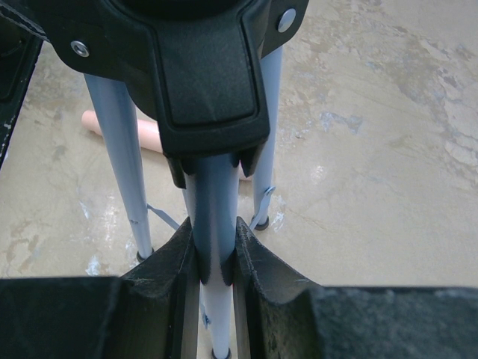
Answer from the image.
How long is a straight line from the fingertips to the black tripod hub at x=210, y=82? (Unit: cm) Approximately 8.9 centimeters.
